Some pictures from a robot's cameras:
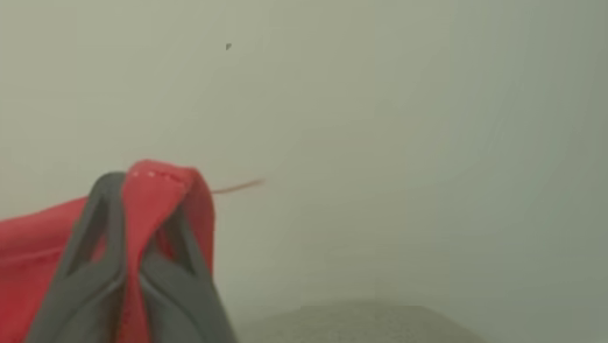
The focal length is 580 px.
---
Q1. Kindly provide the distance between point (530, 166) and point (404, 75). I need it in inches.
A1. ~7.6 in

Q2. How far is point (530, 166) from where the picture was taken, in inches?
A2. 27.1 in or so.

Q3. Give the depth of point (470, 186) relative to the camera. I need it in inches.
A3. The camera is 26.2 in from point (470, 186).

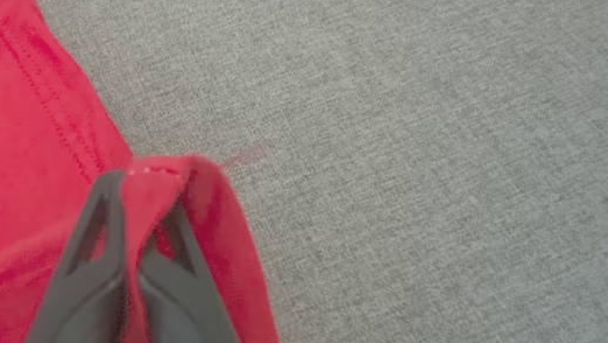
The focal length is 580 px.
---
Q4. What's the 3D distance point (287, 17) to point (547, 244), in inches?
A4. Around 4.1 in, point to point.

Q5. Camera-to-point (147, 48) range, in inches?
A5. About 7.5 in from the camera.

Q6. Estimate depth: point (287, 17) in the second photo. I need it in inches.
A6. Estimated at 8.0 in.

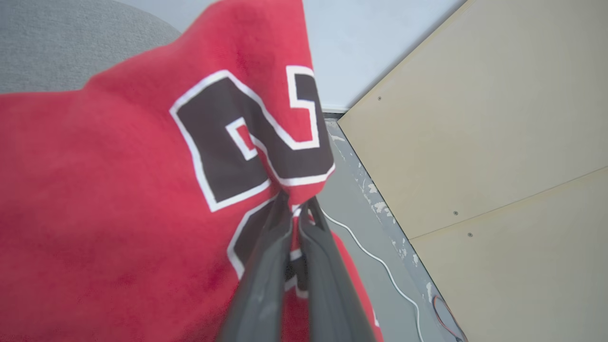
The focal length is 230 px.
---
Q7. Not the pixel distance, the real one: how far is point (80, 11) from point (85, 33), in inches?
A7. I'd say 1.2 in.

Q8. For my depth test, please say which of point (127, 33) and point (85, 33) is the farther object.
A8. I'd go with point (127, 33).

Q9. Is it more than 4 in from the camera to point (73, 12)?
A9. yep

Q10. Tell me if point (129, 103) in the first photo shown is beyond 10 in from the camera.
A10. yep

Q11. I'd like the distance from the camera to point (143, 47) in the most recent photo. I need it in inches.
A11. Looks like 8.5 in.

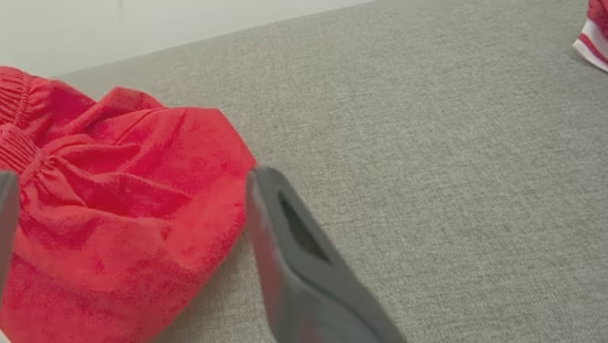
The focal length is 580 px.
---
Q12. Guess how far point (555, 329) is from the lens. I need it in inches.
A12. Depth: 8.0 in.

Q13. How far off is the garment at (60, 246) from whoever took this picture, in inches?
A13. It's roughly 7.3 in from the lens.

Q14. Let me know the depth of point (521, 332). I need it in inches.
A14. Somewhere near 8.0 in.

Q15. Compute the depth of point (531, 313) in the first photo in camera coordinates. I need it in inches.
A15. Roughly 29.9 in.

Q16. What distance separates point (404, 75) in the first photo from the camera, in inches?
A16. About 23.3 in.

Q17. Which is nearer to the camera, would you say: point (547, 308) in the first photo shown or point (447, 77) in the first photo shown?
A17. Point (447, 77) in the first photo shown, it seems.

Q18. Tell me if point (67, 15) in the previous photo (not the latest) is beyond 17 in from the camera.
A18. nope

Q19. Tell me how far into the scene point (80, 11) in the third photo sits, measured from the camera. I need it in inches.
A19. 7.4 in from the camera.

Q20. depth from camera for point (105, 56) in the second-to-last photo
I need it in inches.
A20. Point (105, 56) in the second-to-last photo sits about 7.1 in away.

